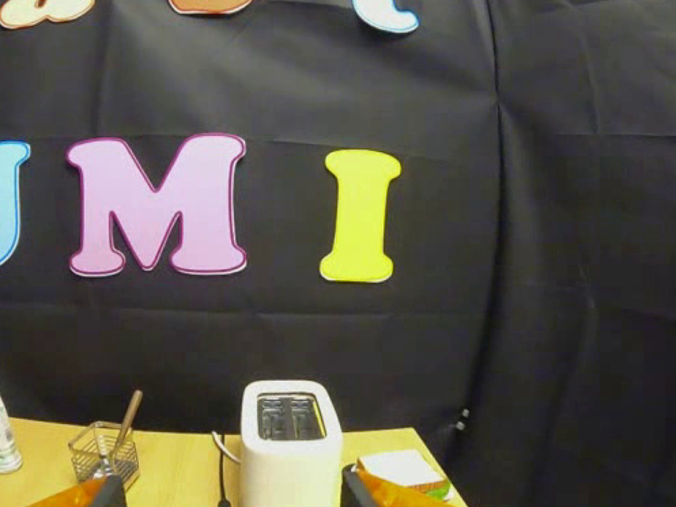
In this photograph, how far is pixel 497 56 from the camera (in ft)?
3.423

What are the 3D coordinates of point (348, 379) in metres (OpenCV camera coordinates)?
(0.034, 0.327, 0.968)

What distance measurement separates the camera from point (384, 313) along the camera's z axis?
3.227 feet

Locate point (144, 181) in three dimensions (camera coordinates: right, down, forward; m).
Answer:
(-0.388, -0.176, 0.820)

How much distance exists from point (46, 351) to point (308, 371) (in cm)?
60.2

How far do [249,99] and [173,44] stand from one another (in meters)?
0.233

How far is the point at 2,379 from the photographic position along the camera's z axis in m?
0.749

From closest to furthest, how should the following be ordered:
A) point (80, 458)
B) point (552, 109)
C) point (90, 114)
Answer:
point (80, 458) → point (90, 114) → point (552, 109)

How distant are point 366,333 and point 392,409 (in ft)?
0.788

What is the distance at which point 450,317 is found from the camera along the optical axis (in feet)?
3.402

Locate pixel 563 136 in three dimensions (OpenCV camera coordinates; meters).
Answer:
(0.542, -0.309, 0.885)

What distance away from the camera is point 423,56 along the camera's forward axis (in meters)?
0.992

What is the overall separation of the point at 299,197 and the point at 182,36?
1.640 feet

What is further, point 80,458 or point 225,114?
point 225,114

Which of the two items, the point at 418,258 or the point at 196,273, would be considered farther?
the point at 418,258

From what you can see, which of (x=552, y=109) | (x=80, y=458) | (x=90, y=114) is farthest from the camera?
(x=552, y=109)

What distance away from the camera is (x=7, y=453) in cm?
48.2

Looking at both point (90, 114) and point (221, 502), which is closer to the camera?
point (221, 502)

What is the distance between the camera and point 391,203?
3.190 feet

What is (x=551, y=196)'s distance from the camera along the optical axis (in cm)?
92.0

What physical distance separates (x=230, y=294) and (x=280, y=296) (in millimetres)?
107

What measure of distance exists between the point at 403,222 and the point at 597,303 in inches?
19.07

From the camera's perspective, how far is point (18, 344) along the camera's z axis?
0.766 meters
